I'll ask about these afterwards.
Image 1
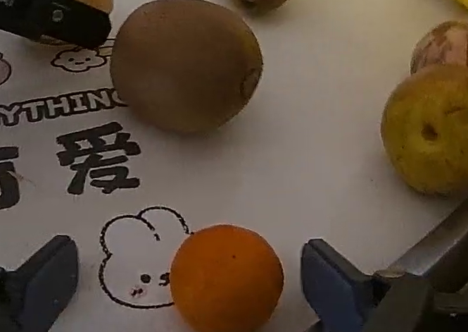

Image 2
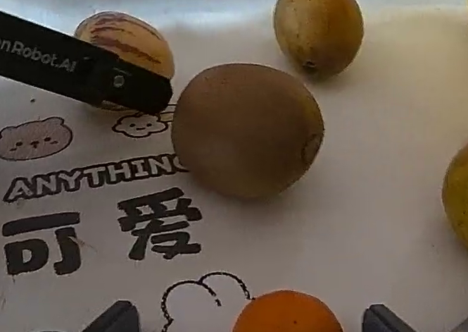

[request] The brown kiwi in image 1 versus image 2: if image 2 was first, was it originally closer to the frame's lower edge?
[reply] yes
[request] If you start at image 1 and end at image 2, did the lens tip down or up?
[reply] up
